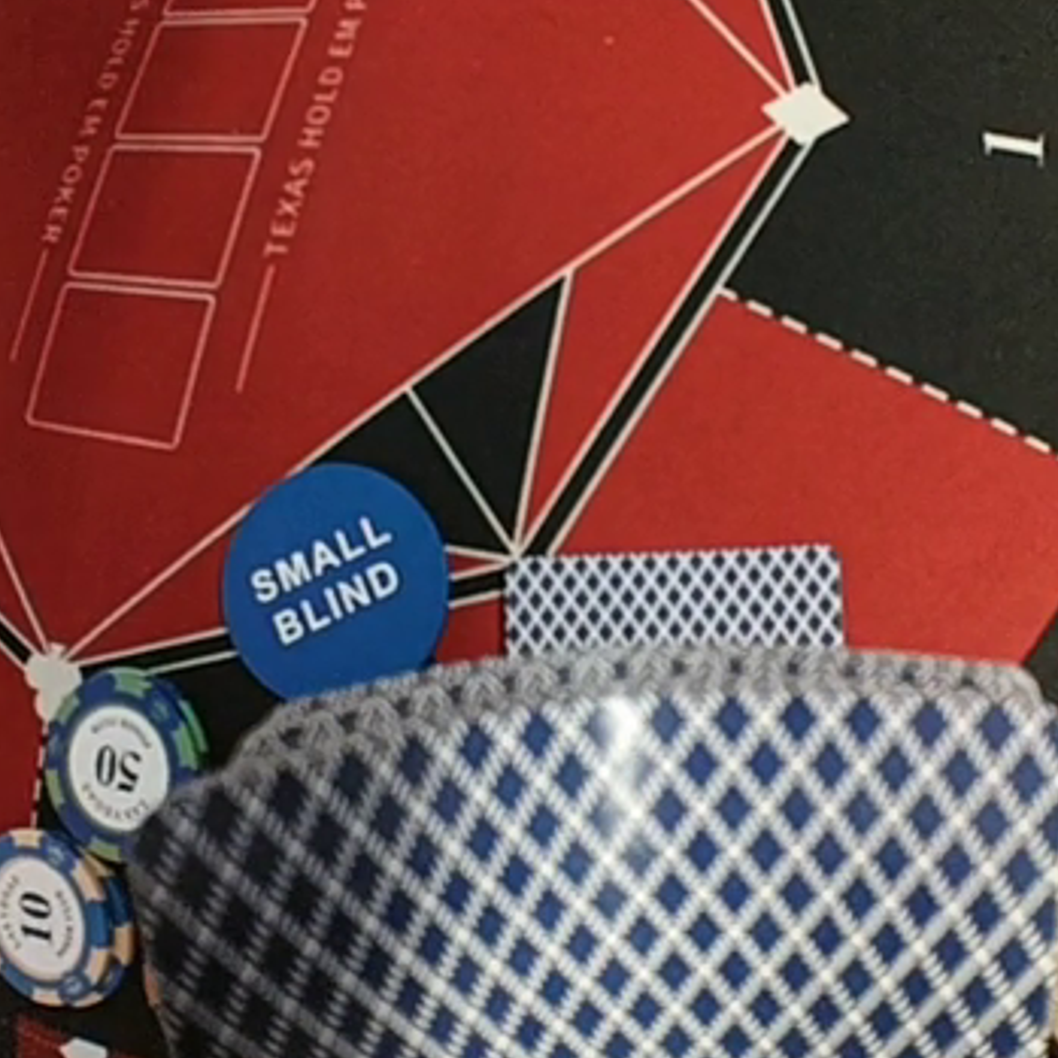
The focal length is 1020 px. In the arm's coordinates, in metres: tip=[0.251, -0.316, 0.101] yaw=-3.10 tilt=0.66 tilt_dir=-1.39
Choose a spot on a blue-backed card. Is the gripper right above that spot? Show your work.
Blue-backed card: at (598, 914)
Spot straight below the gripper: (669, 1002)
Offset right in the image ≈ 0.000 m
Offset up in the image ≈ 0.017 m
Image right, in the arm's axes = (cos(yaw), sin(yaw)) = (cos(-3.10), sin(-3.10)) = (-0.999, -0.042)
Image up, in the arm's axes = (-sin(yaw), cos(yaw)) = (0.042, -0.999)
Move = offset right · image right + offset up · image up = 0.000 · (-0.999, -0.042) + 0.017 · (0.042, -0.999) = (0.001, -0.017) m
Goal = tip + move = (0.251, -0.316) + (0.001, -0.017) = (0.252, -0.333) m
Distance to move = √(0.001² + (-0.017)²) = 0.017 m
Lined up (within 0.02 m)? 0.017 < 0.02, so yes
